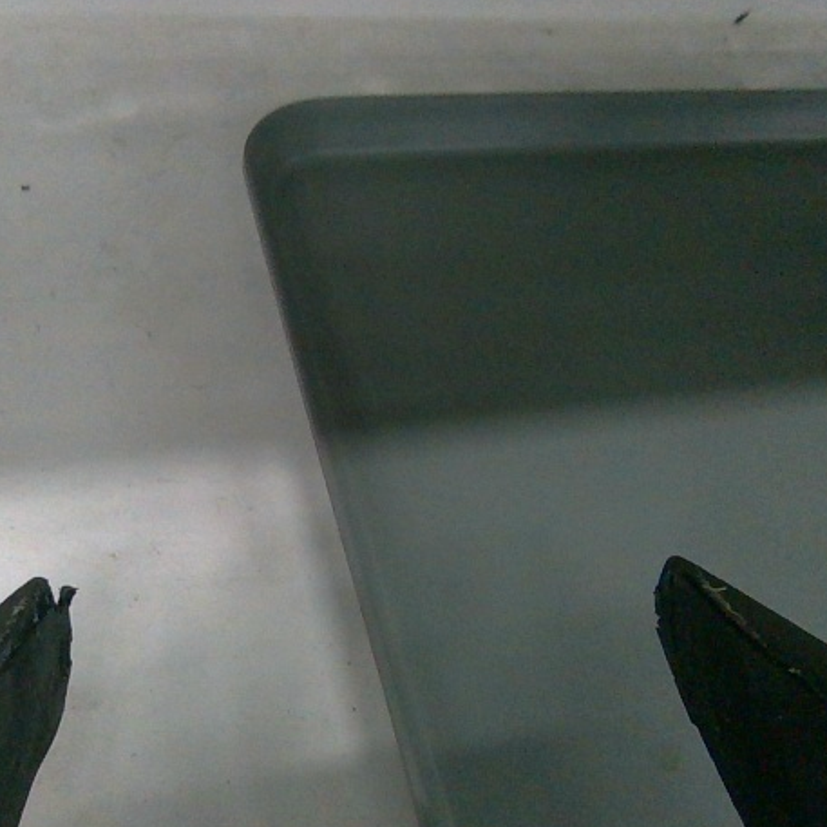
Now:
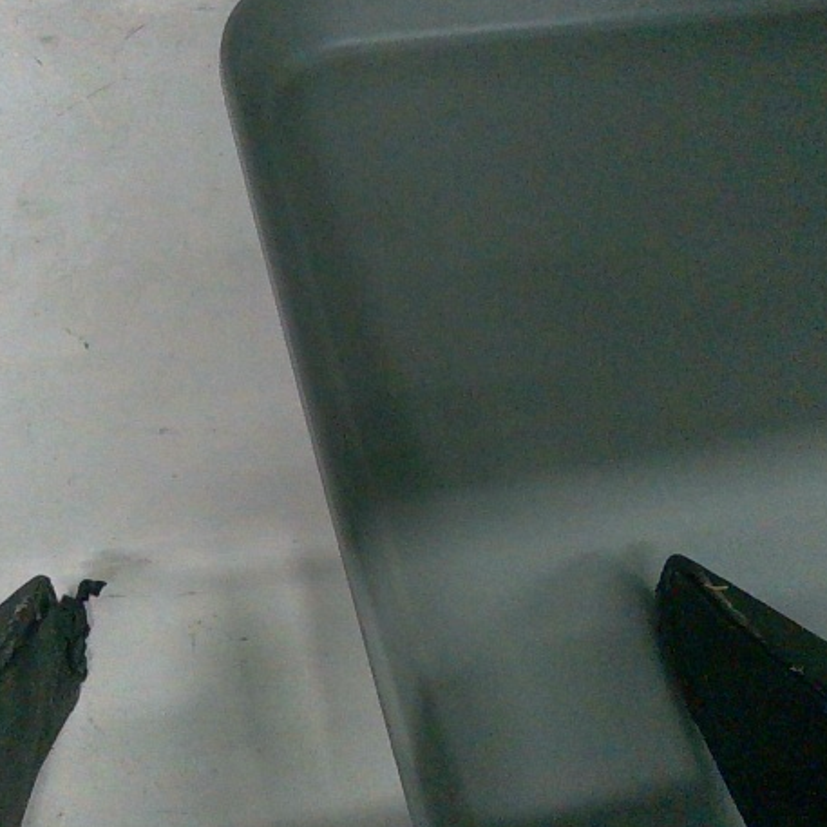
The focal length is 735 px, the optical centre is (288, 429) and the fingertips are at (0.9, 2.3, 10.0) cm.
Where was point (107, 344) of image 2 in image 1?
[164, 334]
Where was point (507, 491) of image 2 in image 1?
[426, 433]
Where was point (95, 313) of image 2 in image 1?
[155, 315]
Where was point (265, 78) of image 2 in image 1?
[272, 172]
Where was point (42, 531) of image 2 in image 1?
[120, 441]
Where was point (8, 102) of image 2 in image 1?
[93, 179]
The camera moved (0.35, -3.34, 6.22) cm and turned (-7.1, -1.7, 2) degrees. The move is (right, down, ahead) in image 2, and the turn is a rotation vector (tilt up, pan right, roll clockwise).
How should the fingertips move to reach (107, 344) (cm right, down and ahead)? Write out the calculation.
Match in image 1: (164, 334)
Lens distortion: small
Without the rotation = (164, 334) rotated by (7.1, 1.7, -2) degrees = (179, 244)
Parallax in y = 244 - 344 = -100 px
Pixels from centre = 244 - 429 = -185 px
Depth = (focal length * move down - pixels from centre * move ahead) / parallax = (735 * (-3.34) - (-185) * 6.22) / (-100) = (-2454.9 - (-1150.7)) / (-100) = -1304.2 / (-100) = 13.0 cm
Right of the camera = (x - centre x) * depth / focal length = (107 - 288) * 13.0 / 735 = -3.2 cm
Down from the camera = (y - centre y) * depth / focal length = (344 - 429) * 13.0 / 735 = -1.5 cm
Offset = (right, down, depth) - fingertips = (-3.2, -1.5, 13.0) - (0.9, 2.3, 10.0) = (-4.1, -3.8, 3.0) cm
Would closing now pinch that exact spot? no
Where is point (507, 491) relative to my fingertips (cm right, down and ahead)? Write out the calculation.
Match in image 1: (426, 433)
Lens distortion: small
Without the rotation = (426, 433) rotated by (7.1, 1.7, -2) degrees = (448, 336)
Parallax in y = 336 - 491 = -155 px
Pixels from centre = 336 - 429 = -93 px
Depth = (focal length * move down - pixels from centre * move ahead) / parallax = (735 * (-3.34) - (-93) * 6.22) / (-155) = (-2454.9 - (-578.46)) / (-155) = -1876.44 / (-155) = 12.1 cm
Right of the camera = (x - centre x) * depth / focal length = (507 - 288) * 12.1 / 735 = 3.6 cm
Down from the camera = (y - centre y) * depth / focal length = (491 - 429) * 12.1 / 735 = 1.0 cm
Offset = (right, down, depth) - fingertips = (3.6, 1.0, 12.1) - (0.9, 2.3, 10.0) = (2.7, -1.3, 2.1) cm
Would closing now pinch that exact spot? no
